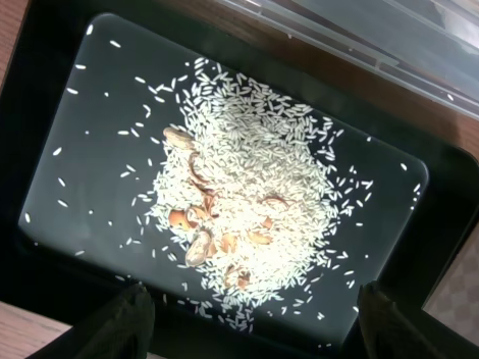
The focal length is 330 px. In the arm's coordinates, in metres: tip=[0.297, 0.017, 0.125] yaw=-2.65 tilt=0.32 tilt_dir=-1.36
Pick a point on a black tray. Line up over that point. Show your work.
Black tray: at (15, 273)
Spot straight below the gripper: (233, 206)
Error right in the image ≈ -0.138 m
Error up in the image ≈ -0.041 m
Image right, in the arm's axes = (cos(yaw), sin(yaw)) = (cos(-2.65), sin(-2.65)) = (-0.882, -0.472)
Image up, in the arm's axes = (-sin(yaw), cos(yaw)) = (0.472, -0.882)
Move = error right × image right + error up × image up = -0.138 × (-0.882, -0.472) + (-0.041) × (0.472, -0.882) = (0.102, 0.101) m
Goal = tip + move = (0.297, 0.017) + (0.102, 0.101) = (0.399, 0.118) m
Length of the move = √(0.102² + 0.101²) = 0.144 m
Lined up to begin with (within 0.02 m)? 0.144 ≥ 0.02, so no
